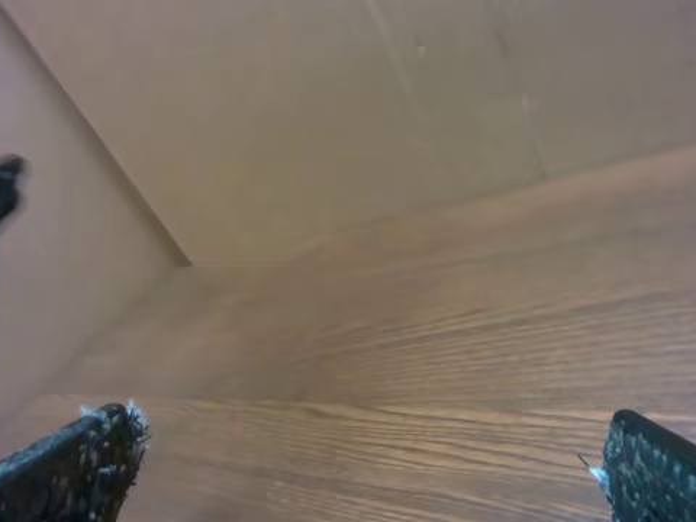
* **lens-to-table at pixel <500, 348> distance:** 400 millimetres
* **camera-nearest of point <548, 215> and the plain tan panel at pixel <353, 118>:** Point <548, 215>
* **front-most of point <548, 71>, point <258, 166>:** Point <548, 71>
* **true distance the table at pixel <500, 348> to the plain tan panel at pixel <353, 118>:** 429 millimetres
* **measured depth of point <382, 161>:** 715 millimetres
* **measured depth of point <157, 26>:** 761 millimetres
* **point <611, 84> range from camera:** 515 millimetres
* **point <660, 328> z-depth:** 334 millimetres
